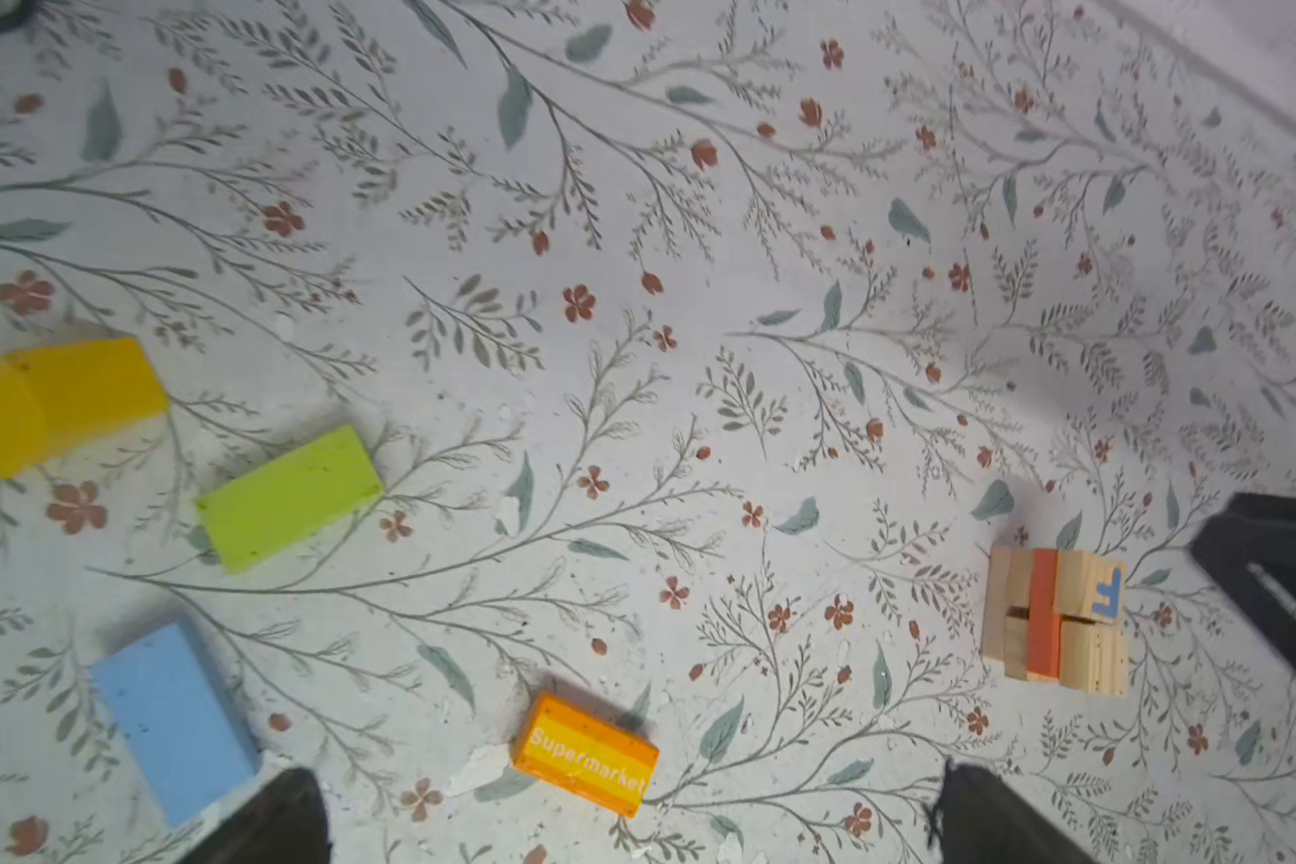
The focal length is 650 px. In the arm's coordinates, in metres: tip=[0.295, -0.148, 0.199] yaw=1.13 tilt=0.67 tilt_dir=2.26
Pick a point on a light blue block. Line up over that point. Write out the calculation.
Light blue block: at (157, 679)
Spot straight below the gripper: (488, 623)
Offset right in the image ≈ -0.114 m
Offset up in the image ≈ -0.011 m
Image right, in the arm's axes = (cos(yaw), sin(yaw)) = (cos(1.13), sin(1.13)) = (0.427, 0.904)
Image up, in the arm's axes = (-sin(yaw), cos(yaw)) = (-0.904, 0.427)
Move = offset right × image right + offset up × image up = -0.114 × (0.427, 0.904) + (-0.011) × (-0.904, 0.427) = (-0.039, -0.108) m
Goal = tip + move = (0.295, -0.148) + (-0.039, -0.108) = (0.256, -0.256) m
Length of the move = √((-0.039)² + (-0.108)²) = 0.115 m
Already lined up (within 0.02 m)? 0.115 ≥ 0.02, so no
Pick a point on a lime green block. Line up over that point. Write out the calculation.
Lime green block: at (311, 486)
Spot straight below the gripper: (488, 623)
Offset right in the image ≈ -0.068 m
Offset up in the image ≈ 0.053 m
Image right, in the arm's axes = (cos(yaw), sin(yaw)) = (cos(1.13), sin(1.13)) = (0.427, 0.904)
Image up, in the arm's axes = (-sin(yaw), cos(yaw)) = (-0.904, 0.427)
Move = offset right × image right + offset up × image up = -0.068 × (0.427, 0.904) + 0.053 × (-0.904, 0.427) = (-0.077, -0.039) m
Goal = tip + move = (0.295, -0.148) + (-0.077, -0.039) = (0.218, -0.187) m
Length of the move = √((-0.077)² + (-0.039)²) = 0.086 m
Already lined up (within 0.02 m)? 0.086 ≥ 0.02, so no
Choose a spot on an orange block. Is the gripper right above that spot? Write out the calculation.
Orange block: at (575, 752)
Spot straight below the gripper: (488, 623)
Offset right in the image ≈ 0.036 m
Offset up in the image ≈ -0.048 m
Image right, in the arm's axes = (cos(yaw), sin(yaw)) = (cos(1.13), sin(1.13)) = (0.427, 0.904)
Image up, in the arm's axes = (-sin(yaw), cos(yaw)) = (-0.904, 0.427)
Move = offset right × image right + offset up × image up = 0.036 × (0.427, 0.904) + (-0.048) × (-0.904, 0.427) = (0.059, 0.012) m
Goal = tip + move = (0.295, -0.148) + (0.059, 0.012) = (0.354, -0.136) m
Length of the move = √(0.059² + 0.012²) = 0.060 m
Lined up (within 0.02 m)? 0.060 ≥ 0.02, so no
